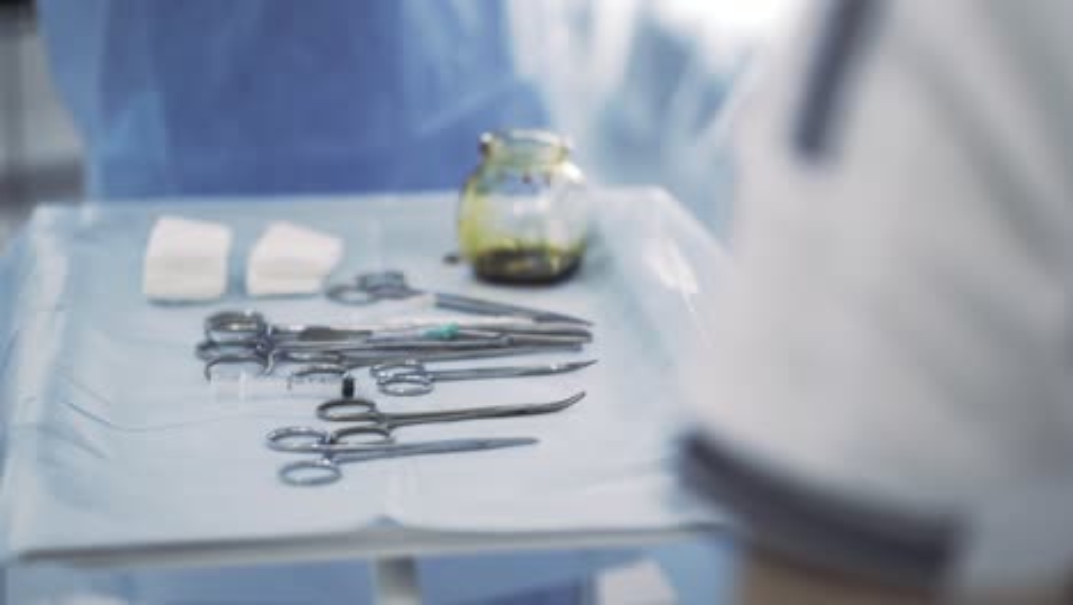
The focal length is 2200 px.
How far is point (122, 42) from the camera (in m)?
1.424
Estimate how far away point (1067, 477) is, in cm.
77.5
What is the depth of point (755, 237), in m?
0.787
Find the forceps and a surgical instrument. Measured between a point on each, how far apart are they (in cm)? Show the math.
Forceps: at (386, 422), depth ≈ 102.3 cm
Surgical instrument: at (370, 335), depth ≈ 112.1 cm
Difference across the image ≈ 4.2 cm
Depth difference = 112.1 - 102.3 = 9.8 cm
Total distance = √(difference across the image² + depth difference²) = √(4.2² + 9.8²) = 10.7 cm
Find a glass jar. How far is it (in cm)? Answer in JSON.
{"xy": [523, 209], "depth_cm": 121.2}
